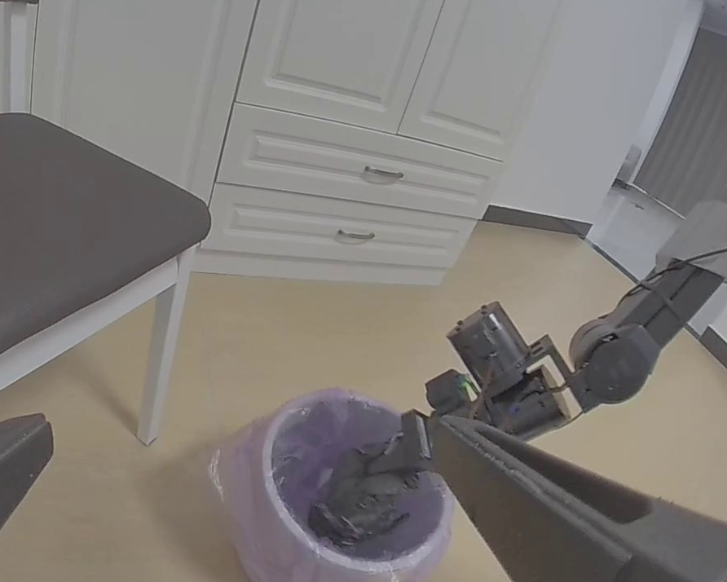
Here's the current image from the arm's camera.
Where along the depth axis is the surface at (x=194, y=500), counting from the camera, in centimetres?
The depth is 58.3 cm.

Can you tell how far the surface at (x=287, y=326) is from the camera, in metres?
Maybe 0.987 m.

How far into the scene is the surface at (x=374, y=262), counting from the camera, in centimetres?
Close to 121.6 cm.

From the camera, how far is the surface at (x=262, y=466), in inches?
Roughly 16.9 in from the viewpoint.

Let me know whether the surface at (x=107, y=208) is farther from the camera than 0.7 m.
No.

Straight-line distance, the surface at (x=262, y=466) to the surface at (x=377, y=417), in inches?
Roughly 7.7 in.

